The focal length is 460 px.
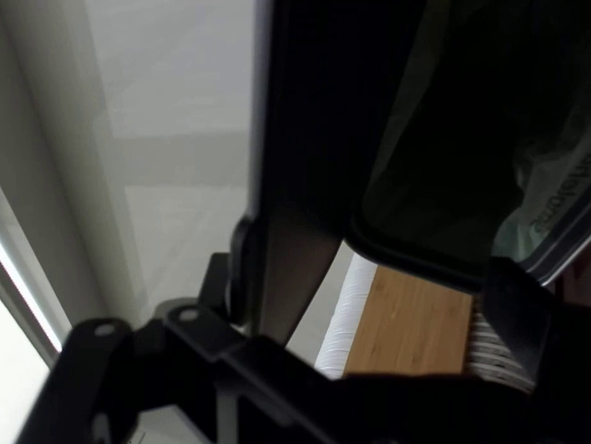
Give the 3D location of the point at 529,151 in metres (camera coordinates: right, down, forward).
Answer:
(0.125, -0.038, 0.257)

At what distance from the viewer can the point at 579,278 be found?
53.2cm

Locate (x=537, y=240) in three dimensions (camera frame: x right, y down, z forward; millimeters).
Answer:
(125, 10, 249)

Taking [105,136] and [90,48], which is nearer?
[90,48]

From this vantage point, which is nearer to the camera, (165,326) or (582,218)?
(165,326)

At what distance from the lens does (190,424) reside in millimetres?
109

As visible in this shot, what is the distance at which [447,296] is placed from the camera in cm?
40.5

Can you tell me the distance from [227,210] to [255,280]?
534 mm

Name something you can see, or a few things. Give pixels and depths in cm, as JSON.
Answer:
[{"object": "pale crumpled liner", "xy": [563, 189], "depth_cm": 22.4}]

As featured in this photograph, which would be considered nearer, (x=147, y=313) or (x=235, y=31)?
(x=235, y=31)

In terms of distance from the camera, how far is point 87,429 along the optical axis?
0.253 ft

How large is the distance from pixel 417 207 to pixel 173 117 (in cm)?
36.9

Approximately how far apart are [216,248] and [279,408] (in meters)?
0.66

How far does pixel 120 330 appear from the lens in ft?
0.34

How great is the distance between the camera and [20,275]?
0.82 metres

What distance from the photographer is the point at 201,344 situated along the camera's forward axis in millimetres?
102

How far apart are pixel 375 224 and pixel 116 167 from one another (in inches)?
19.99

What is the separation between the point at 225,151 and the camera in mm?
574
